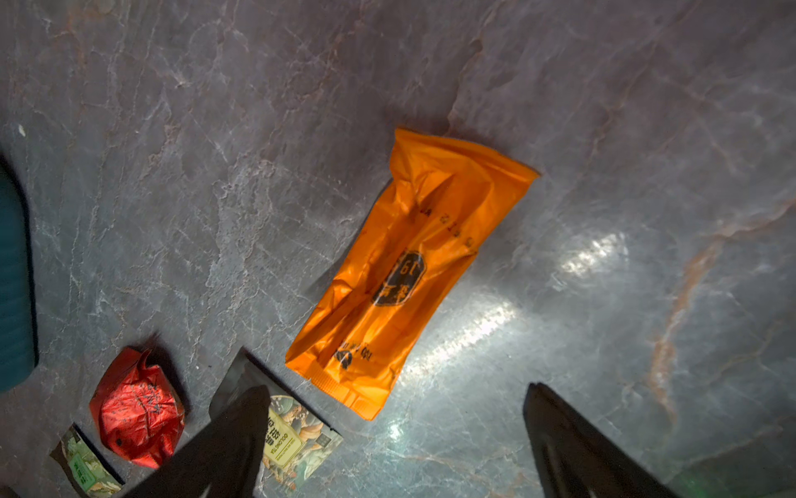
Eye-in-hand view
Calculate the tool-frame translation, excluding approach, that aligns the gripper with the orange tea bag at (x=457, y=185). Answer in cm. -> 2.3 cm to the right; 5.9 cm up
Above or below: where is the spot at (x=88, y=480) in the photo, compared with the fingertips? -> below
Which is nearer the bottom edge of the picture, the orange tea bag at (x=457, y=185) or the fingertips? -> the fingertips
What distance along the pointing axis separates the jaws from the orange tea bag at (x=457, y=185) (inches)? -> 1.6 in
